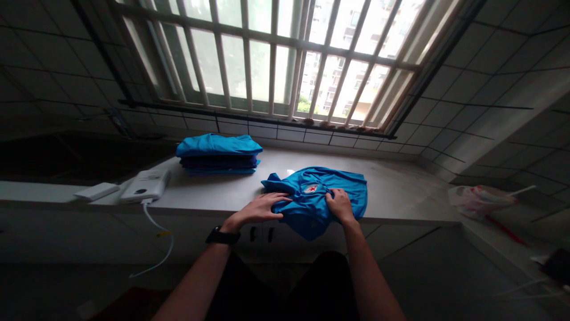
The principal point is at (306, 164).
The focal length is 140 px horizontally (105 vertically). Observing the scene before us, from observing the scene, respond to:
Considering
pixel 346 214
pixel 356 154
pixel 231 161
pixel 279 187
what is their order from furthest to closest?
pixel 356 154 → pixel 231 161 → pixel 279 187 → pixel 346 214

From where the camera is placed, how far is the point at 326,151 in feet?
2.861

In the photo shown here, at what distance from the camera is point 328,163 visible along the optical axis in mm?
763

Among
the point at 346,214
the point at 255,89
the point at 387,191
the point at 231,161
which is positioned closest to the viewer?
the point at 346,214

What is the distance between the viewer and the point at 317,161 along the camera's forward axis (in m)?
0.791

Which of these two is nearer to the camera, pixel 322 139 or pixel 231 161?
pixel 231 161

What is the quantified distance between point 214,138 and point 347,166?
1.986 feet

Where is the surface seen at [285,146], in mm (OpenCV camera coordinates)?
(-126, -146, 841)

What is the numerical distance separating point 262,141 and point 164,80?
0.504 metres

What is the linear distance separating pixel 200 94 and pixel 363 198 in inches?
35.72

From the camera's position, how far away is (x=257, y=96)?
703 mm

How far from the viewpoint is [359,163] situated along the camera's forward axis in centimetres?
78.5

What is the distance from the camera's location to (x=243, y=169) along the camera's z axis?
51.1cm

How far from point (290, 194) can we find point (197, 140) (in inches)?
14.62

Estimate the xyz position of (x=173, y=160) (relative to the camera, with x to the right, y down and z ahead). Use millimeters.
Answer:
(-467, -21, 492)

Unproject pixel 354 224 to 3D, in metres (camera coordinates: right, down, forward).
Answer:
(0.118, 0.193, 0.343)

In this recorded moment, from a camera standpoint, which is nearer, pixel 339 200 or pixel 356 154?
pixel 339 200

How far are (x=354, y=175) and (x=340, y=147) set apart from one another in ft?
1.001

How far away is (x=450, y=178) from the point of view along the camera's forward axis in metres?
0.713

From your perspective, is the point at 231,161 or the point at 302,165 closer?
the point at 231,161

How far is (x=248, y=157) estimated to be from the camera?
0.505 m

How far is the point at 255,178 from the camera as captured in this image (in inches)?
20.70

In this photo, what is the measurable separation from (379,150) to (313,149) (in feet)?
1.361
